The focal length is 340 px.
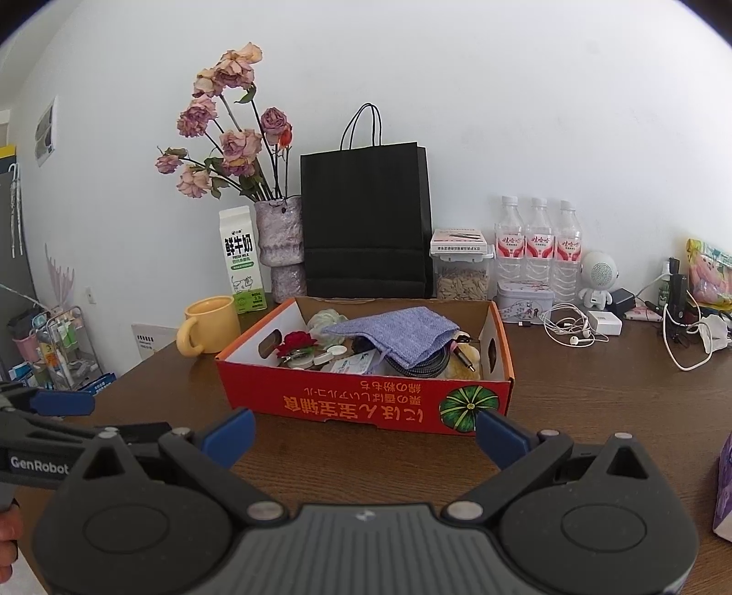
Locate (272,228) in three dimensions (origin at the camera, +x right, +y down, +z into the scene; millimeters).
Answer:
(-200, -216, 682)

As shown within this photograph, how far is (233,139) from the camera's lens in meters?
0.528

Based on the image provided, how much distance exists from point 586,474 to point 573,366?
447 mm

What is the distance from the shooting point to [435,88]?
573mm

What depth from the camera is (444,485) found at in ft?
0.898

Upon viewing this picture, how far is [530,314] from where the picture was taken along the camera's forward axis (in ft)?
1.868

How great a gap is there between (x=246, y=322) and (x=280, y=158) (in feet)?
1.333

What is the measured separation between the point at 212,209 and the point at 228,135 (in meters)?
0.372

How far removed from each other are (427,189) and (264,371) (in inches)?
19.25

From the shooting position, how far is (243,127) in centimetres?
72.7

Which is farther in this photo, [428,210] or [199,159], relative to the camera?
[199,159]

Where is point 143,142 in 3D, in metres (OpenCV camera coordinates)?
(-0.764, -0.644, 0.845)

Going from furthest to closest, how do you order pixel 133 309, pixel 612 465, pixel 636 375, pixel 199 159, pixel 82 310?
pixel 82 310, pixel 133 309, pixel 199 159, pixel 636 375, pixel 612 465

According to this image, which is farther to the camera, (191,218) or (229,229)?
(191,218)

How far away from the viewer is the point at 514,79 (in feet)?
1.676

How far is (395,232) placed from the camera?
24.34 inches

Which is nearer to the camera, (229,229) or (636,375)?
(636,375)

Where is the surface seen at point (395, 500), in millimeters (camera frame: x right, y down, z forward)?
(24, 144, 263)

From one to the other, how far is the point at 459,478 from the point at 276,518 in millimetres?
267

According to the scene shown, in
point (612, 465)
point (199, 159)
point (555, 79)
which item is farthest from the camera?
point (199, 159)

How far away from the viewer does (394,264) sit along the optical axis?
2.114 feet

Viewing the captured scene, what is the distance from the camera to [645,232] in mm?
531

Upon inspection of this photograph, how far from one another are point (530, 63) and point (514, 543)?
2.618ft
